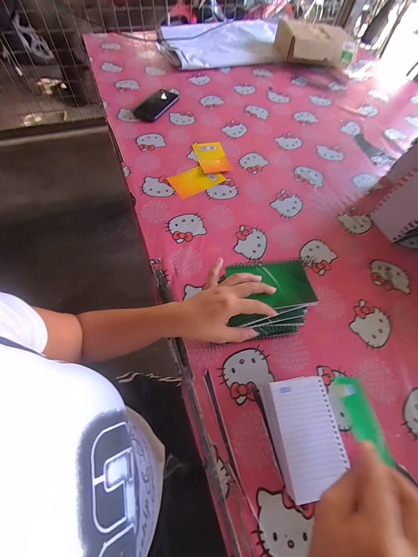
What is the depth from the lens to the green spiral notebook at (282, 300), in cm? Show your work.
Edge pixels: (225, 277), (307, 277)
Physical span across the view ≈ 13.0 cm
Apparent span = 307 - 225 = 82 px
Focal length ≈ 220 px
Distance = focal length × physical span / apparent span = 220 × 13.0 / 82 = 34.9 cm
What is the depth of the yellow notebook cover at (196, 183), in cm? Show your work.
Edge pixels: (174, 191), (221, 173)
Physical span across the view ≈ 12.8 cm
Apparent span = √((221 - 174)² + (191 - 173)²) = 50 px
Distance = focal length × physical span / apparent span = 220 × 12.8 / 50 = 56.3 cm
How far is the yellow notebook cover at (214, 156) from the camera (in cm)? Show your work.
Edge pixels: (192, 144), (231, 170)
Physical span across the view ≈ 12.4 cm
Apparent span = √((231 - 192)² + (170 - 144)²) = 47 px
Distance = focal length × physical span / apparent span = 220 × 12.4 / 47 = 58.0 cm
